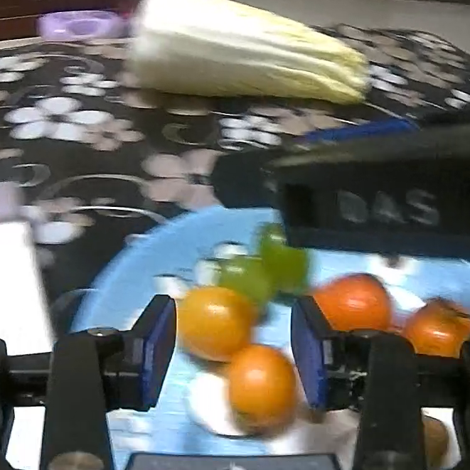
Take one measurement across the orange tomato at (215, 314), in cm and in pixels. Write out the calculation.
Actual size ≈ 3.1 cm
Endpoints: (205, 358), (222, 287)
Apparent size = √((222 − 205)² + (358 − 287)²) = 73 px
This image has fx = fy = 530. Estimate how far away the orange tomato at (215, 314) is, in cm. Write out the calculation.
Distance from the camera = focal length × actual size ÷ apparent size = 530 × 3.1 ÷ 73 = 22.5 cm
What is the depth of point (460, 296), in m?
0.25
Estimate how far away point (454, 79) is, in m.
0.55
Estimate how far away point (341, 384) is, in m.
0.10
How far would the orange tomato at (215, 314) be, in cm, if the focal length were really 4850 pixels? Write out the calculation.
Distance from the camera = focal length × actual size ÷ apparent size = 4850 × 3.1 ÷ 73 = 206.0 cm
